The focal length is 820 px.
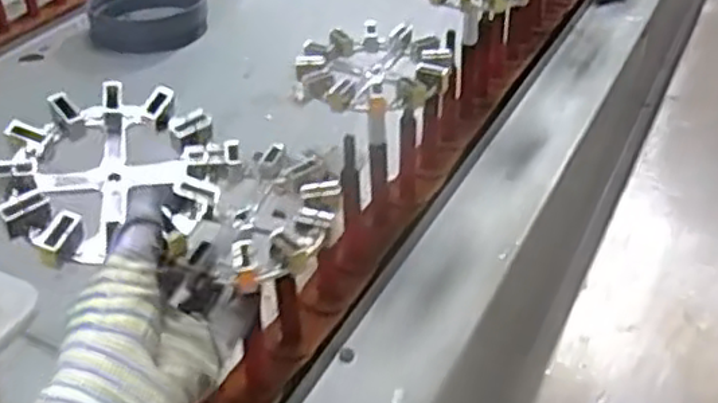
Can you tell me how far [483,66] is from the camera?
3.071 feet

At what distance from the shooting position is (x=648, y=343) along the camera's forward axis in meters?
0.901

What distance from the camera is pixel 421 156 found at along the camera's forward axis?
0.833 metres

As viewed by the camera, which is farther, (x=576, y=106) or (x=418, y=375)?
(x=576, y=106)

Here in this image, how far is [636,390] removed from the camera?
0.851 metres

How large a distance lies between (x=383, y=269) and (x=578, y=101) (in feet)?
1.230

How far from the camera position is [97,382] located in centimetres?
37.4

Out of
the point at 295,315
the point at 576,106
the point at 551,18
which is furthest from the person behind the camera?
the point at 551,18

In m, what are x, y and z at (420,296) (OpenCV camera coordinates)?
(0.054, 0.080, 0.713)

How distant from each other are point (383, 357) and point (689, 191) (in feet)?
2.036

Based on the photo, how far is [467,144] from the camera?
863 millimetres

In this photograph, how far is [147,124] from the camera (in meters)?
0.496

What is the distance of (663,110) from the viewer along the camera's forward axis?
1237 millimetres

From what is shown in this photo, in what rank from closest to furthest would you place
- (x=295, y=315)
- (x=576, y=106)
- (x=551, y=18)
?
(x=295, y=315) → (x=576, y=106) → (x=551, y=18)

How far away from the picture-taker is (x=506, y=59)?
3.162 ft

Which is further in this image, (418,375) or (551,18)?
(551,18)

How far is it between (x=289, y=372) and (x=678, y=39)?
1.093 m

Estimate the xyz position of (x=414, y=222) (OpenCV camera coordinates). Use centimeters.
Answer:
(5.3, 1.8, 77.0)

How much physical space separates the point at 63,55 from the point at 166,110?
0.668 metres

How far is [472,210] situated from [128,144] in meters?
0.393

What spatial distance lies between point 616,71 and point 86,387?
807mm

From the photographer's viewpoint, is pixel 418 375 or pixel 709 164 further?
pixel 709 164

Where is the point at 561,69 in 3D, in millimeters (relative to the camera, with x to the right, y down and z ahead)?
(257, -169, 1011)
